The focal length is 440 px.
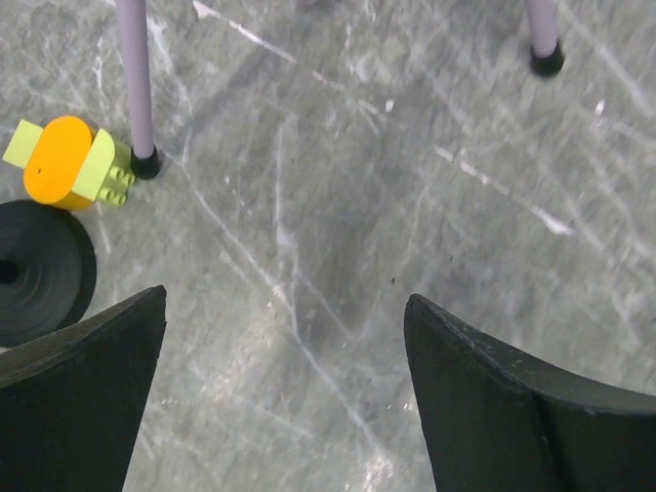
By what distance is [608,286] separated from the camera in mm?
300

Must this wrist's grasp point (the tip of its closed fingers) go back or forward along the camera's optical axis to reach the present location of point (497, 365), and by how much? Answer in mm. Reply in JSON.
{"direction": "back", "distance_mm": 59}

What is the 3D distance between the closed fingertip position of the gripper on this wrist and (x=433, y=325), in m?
0.051

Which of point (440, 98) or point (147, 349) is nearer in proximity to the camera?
point (147, 349)

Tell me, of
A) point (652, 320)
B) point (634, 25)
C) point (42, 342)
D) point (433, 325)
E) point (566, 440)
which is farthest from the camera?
point (634, 25)

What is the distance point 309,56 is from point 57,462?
308 mm

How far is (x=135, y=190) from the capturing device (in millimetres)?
321

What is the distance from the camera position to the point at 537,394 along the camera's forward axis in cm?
7.1

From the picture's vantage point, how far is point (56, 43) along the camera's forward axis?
1.105 feet

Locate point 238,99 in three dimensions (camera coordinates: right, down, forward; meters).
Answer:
(-0.067, -0.108, 0.325)

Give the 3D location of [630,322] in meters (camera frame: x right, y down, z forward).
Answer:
(0.196, 0.050, 0.297)

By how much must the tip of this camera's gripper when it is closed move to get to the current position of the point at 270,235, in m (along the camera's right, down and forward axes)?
(-0.027, -0.026, 0.164)

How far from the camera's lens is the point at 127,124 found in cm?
32.7

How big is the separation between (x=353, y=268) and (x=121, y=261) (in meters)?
0.169

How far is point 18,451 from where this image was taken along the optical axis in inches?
2.69

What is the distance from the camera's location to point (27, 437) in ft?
0.232

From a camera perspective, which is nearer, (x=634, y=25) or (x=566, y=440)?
(x=566, y=440)

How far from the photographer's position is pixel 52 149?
0.959 feet

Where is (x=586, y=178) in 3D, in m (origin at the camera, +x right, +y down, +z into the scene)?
(0.174, -0.045, 0.308)

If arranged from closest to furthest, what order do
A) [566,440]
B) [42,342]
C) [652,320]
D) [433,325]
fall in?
1. [566,440]
2. [42,342]
3. [433,325]
4. [652,320]

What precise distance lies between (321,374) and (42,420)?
238mm

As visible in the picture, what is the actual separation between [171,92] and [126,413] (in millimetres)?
276

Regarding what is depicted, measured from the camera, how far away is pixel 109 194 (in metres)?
0.299

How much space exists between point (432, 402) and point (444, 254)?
0.644ft

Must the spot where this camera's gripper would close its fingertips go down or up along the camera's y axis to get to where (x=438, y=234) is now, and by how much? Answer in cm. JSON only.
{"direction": "up", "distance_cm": 2.6}

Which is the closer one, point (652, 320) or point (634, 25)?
point (652, 320)

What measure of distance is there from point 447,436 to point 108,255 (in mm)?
285
